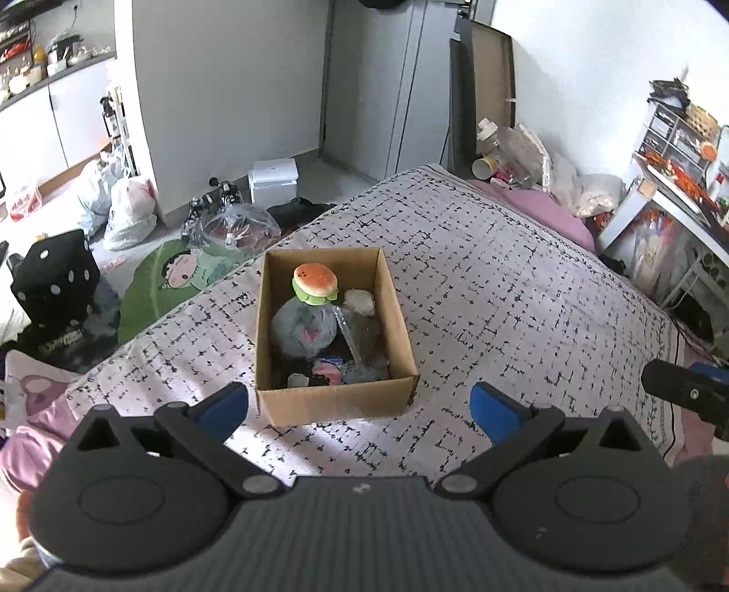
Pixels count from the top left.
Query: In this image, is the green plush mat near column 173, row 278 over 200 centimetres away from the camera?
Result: no
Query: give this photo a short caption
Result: open box of soft toys before two grippers
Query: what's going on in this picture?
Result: a robot with two dark grippers faces a surface covered in patterned fabric, where an open cardboard box holds a burger toy and some grey soft-looking items, with a cluttered room around it.
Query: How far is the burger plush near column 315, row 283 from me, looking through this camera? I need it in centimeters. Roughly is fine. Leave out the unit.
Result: 37
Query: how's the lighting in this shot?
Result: it's bright overall, with the white areas at the upper right and left looking a bit washed out.
